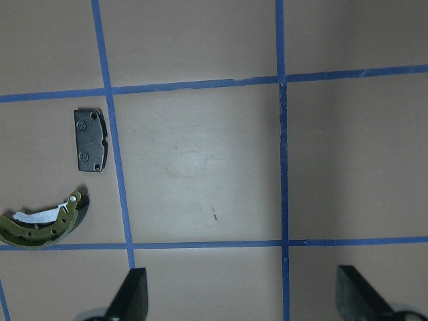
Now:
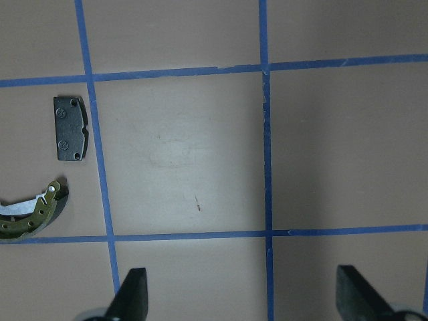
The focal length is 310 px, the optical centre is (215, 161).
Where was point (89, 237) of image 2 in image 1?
[109, 244]
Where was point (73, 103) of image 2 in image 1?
[93, 116]
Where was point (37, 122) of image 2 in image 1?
[58, 134]
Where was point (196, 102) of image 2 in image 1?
[213, 114]
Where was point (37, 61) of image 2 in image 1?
[58, 76]
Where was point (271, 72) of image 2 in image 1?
[288, 84]
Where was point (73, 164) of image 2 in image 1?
[94, 175]
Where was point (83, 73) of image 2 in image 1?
[102, 86]
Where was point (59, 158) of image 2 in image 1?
[79, 169]
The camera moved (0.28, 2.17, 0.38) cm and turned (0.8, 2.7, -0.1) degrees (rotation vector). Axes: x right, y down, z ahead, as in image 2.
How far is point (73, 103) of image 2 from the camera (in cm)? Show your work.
Same point in image 1: (93, 116)
Lens distortion: small
Corrected for the turn = (93, 116) rotated by (-0.8, -2.7, 0.1) degrees = (76, 119)
Parallax in y = 119 - 103 = 16 px
Pixels from centre = 119 - 161 = -42 px
Depth = (focal length × move down - pixels from centre × move ahead) / parallax = (310 × 2.17 - (-42) × 0.38) / 16 = (672.7 - (-15.96)) / 16 = 688.66 / 16 = 43.0 cm
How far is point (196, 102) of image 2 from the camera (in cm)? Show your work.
Same point in image 1: (213, 114)
Lens distortion: small
Corrected for the turn = (213, 114) rotated by (-0.8, -2.7, 0.1) degrees = (198, 118)
Parallax in y = 118 - 102 = 16 px
Pixels from centre = 118 - 161 = -43 px
Depth = (focal length × move down - pixels from centre × move ahead) / parallax = (310 × 2.17 - (-43) × 0.38) / 16 = (672.7 - (-16.34)) / 16 = 689.04 / 16 = 43.1 cm
